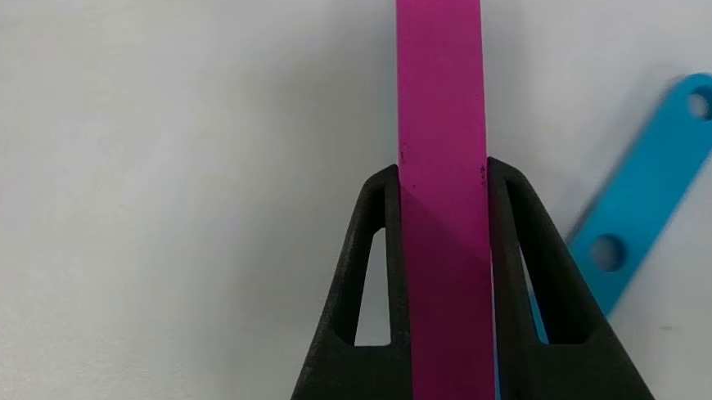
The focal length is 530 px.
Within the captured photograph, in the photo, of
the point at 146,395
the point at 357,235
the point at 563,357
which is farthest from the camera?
the point at 146,395

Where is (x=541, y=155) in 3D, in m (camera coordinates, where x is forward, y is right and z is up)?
(0.143, 0.051, 0.012)

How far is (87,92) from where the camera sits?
14.3cm

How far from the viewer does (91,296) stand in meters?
0.14

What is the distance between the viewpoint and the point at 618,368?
0.08 m

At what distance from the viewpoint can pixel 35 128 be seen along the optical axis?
0.464ft

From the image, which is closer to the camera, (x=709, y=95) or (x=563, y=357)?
(x=563, y=357)

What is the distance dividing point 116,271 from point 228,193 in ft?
0.11

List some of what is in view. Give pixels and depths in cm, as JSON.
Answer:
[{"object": "blue strip", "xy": [650, 182], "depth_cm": 13.3}, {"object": "pink strip", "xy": [440, 67], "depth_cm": 12.8}]

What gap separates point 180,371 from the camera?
13.3cm

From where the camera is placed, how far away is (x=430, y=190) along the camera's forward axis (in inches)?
4.92

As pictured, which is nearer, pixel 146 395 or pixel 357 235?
pixel 357 235

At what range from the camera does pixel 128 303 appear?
13.5 centimetres

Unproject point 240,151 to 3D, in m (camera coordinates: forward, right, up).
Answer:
(0.141, -0.030, 0.013)

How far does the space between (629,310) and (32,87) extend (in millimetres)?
166

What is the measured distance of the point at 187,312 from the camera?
13.5 centimetres

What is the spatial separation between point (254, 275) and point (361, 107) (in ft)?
0.17

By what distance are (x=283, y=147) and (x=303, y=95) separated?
0.050 feet
